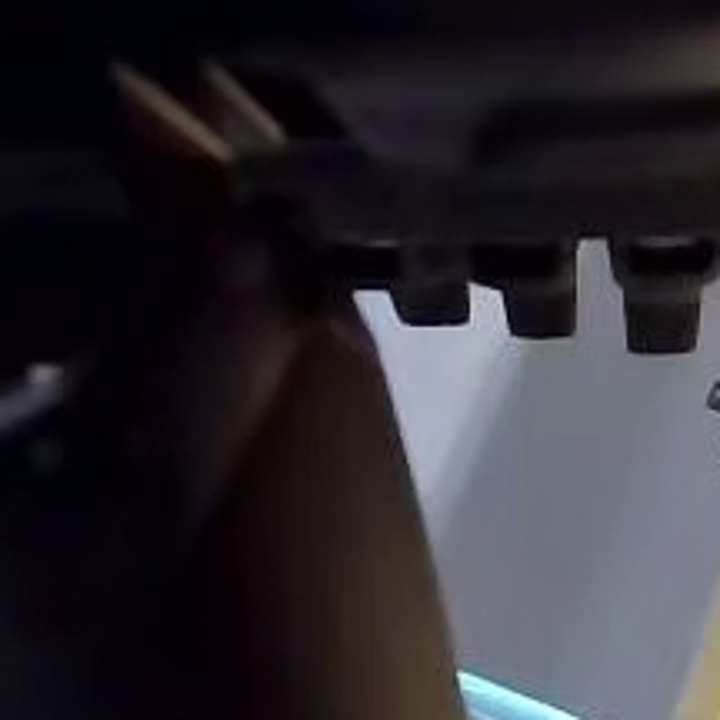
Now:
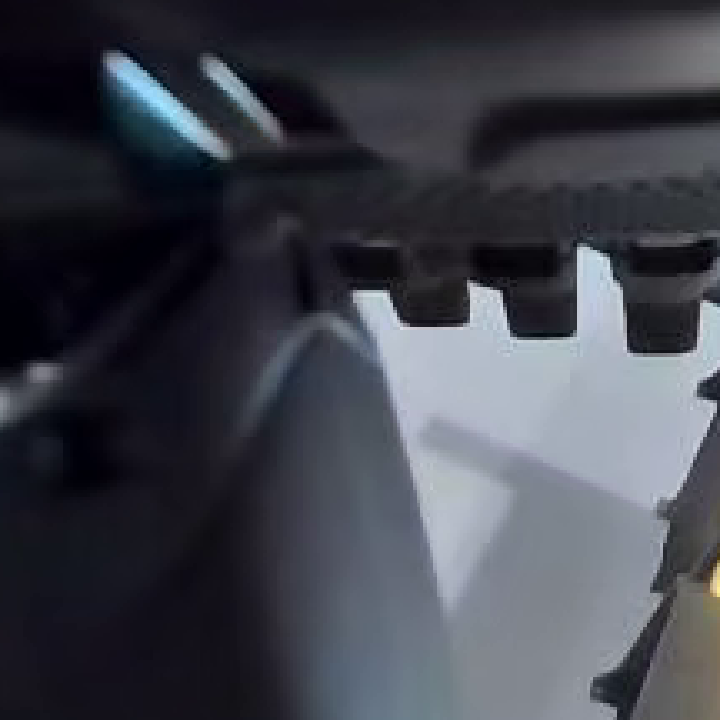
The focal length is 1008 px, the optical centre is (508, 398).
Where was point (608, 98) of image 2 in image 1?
on the gripper
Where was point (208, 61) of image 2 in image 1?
on the gripper
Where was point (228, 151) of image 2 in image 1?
on the gripper
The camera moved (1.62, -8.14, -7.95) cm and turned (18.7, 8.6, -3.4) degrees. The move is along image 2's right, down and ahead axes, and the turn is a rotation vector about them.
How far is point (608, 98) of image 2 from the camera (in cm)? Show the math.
In image 1: it moves with the camera, so can't triangulate
Depth by eye ~ 5.7 cm
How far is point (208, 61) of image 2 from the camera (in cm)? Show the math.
In image 1: it moves with the camera, so can't triangulate
Depth by eye ~ 5.6 cm
